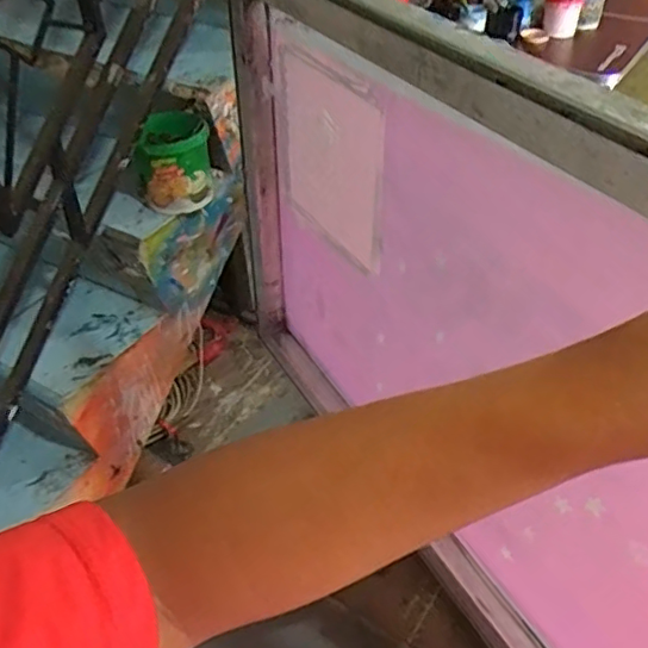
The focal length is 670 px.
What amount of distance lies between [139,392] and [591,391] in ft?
4.459

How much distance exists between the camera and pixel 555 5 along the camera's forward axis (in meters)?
2.210

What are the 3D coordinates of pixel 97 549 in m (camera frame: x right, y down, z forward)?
(-0.091, 0.091, 0.270)

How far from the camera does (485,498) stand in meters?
0.258

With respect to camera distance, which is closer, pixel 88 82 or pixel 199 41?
pixel 88 82

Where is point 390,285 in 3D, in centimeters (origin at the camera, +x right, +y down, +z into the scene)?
(5.7, -3.3, 58.0)

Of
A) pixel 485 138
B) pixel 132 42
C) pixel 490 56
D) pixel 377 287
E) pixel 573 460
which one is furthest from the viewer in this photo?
pixel 132 42

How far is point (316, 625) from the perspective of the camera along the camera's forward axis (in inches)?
55.76

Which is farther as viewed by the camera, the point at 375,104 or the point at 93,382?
the point at 93,382

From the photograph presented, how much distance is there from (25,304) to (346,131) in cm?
113.5

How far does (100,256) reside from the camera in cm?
130.1

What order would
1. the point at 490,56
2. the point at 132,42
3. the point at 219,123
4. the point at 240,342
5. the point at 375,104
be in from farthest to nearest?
the point at 240,342 → the point at 219,123 → the point at 132,42 → the point at 375,104 → the point at 490,56

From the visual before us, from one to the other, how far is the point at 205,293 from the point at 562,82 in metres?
1.289

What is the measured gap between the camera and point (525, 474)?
0.822ft

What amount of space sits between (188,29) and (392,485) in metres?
1.341

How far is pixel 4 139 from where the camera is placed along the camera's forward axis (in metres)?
1.503

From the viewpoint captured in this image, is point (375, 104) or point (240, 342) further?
point (240, 342)

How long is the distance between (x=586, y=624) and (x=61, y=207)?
1.074 m

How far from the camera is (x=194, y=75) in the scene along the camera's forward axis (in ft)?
4.481

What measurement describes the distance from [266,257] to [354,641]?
0.981 meters

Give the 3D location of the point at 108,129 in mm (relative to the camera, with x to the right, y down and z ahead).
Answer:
(-426, -386, 1330)

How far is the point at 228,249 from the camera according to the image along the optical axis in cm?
157.2

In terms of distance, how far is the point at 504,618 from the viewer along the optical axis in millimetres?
570
